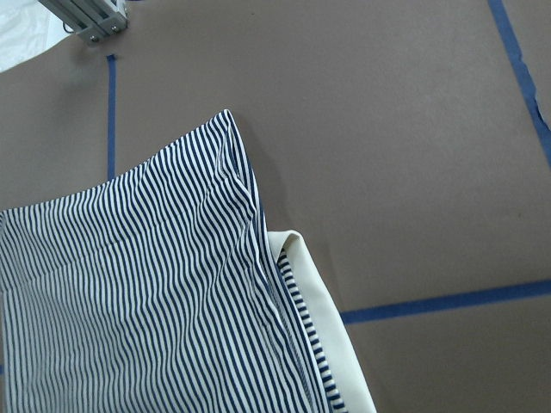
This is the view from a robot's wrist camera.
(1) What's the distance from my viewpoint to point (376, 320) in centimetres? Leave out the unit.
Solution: 30.0
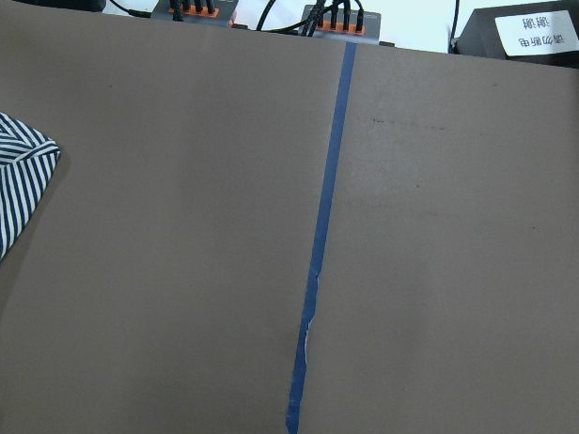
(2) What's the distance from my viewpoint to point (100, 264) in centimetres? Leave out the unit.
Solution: 36.4
